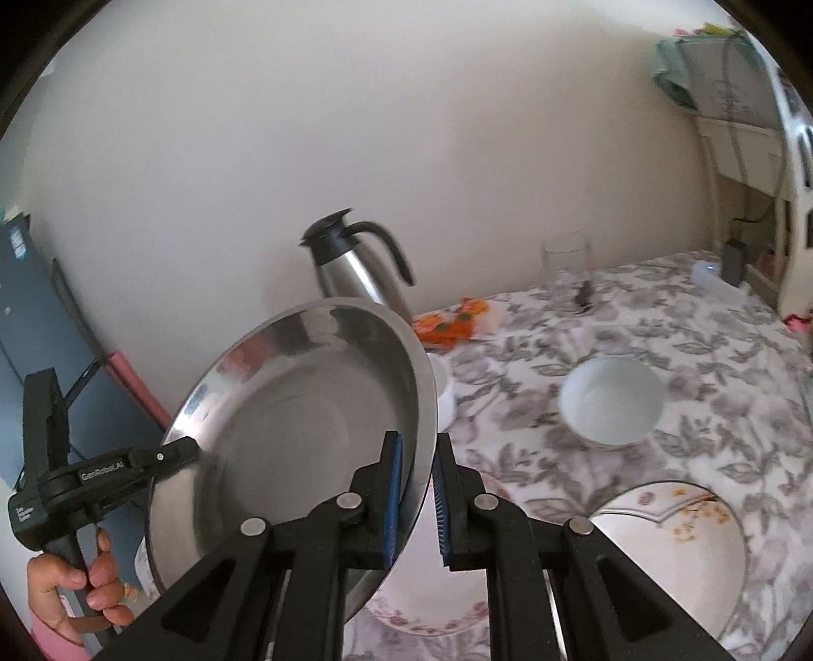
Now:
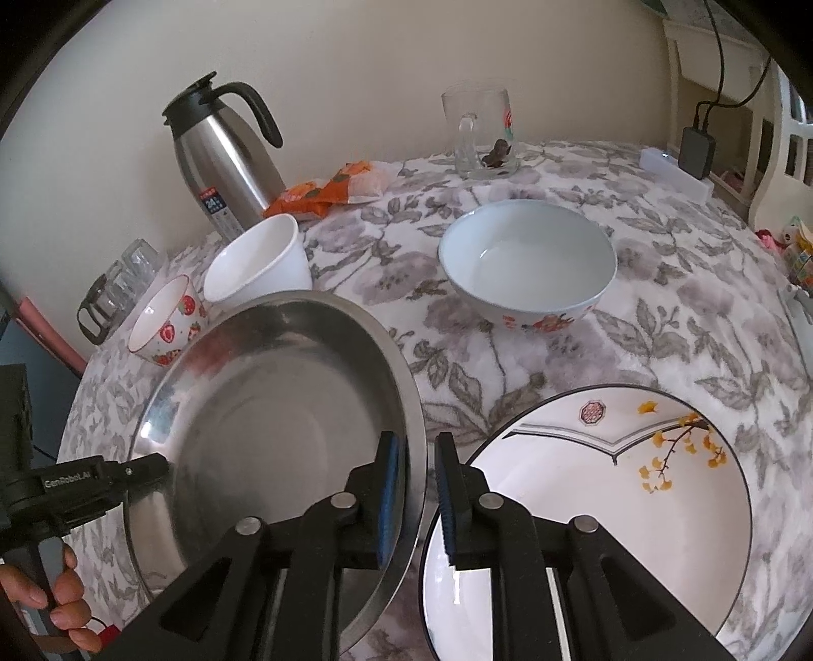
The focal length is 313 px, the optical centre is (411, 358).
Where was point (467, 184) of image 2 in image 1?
[563, 324]
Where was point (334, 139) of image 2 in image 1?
[447, 271]
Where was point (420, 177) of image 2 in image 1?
[525, 314]
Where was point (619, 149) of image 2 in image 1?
[675, 265]
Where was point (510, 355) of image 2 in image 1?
[599, 466]
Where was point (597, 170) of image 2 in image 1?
[658, 296]
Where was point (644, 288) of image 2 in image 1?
[687, 406]
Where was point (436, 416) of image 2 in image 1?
[553, 506]
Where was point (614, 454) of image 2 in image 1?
[658, 521]
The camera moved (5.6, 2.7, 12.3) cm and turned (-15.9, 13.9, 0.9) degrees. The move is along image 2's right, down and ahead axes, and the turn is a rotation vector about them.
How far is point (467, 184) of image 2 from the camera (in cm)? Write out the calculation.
In image 1: (563, 324)
Lens distortion: too large to triangulate
Depth by eye ≈ 33.0 cm
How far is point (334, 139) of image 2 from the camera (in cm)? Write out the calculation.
In image 1: (447, 271)
Lens distortion: too large to triangulate
Depth by eye ≈ 41.6 cm
